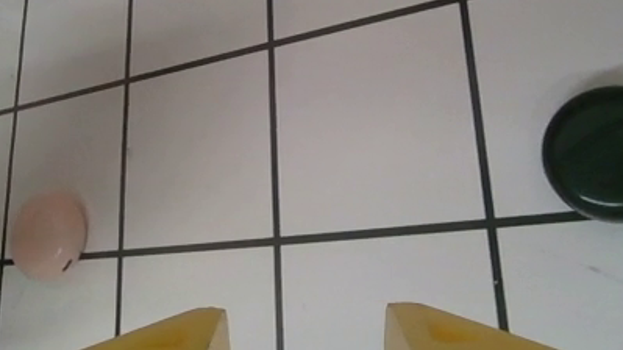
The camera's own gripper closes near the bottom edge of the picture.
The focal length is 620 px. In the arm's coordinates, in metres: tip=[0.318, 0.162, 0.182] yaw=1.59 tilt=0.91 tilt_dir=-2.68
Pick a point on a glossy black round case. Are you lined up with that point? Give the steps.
Glossy black round case: pixel (617, 152)
Going straight down, the gripper lands at: (523, 321)
Offset right in the image ≈ 0.043 m
Offset up in the image ≈ 0.056 m
Image right, in the arm's axes = (cos(yaw), sin(yaw)) = (cos(1.59), sin(1.59)) = (-0.019, 1.000)
Image up, in the arm's axes = (-sin(yaw), cos(yaw)) = (-1.000, -0.019)
Move = offset right × image right + offset up × image up = 0.043 × (-0.019, 1.000) + 0.056 × (-1.000, -0.019) = (-0.057, 0.042) m
New position = tip + move = (0.318, 0.162) + (-0.057, 0.042) = (0.261, 0.204) m
Distance to move = √((-0.057)² + 0.042²) = 0.071 m
Lined up (within 0.02 m)? 0.071 ≥ 0.02, so no
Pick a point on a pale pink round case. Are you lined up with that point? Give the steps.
Pale pink round case: pixel (49, 235)
Going straight down, the gripper lands at: (523, 321)
Offset right in the image ≈ -0.243 m
Offset up in the image ≈ 0.050 m
Image right, in the arm's axes = (cos(yaw), sin(yaw)) = (cos(1.59), sin(1.59)) = (-0.019, 1.000)
Image up, in the arm's axes = (-sin(yaw), cos(yaw)) = (-1.000, -0.019)
Move = offset right × image right + offset up × image up = -0.243 × (-0.019, 1.000) + 0.050 × (-1.000, -0.019) = (-0.045, -0.244) m
New position = tip + move = (0.318, 0.162) + (-0.045, -0.244) = (0.273, -0.082) m
Distance to move = √((-0.045)² + (-0.244)²) = 0.248 m
Lined up (within 0.02 m)? 0.248 ≥ 0.02, so no
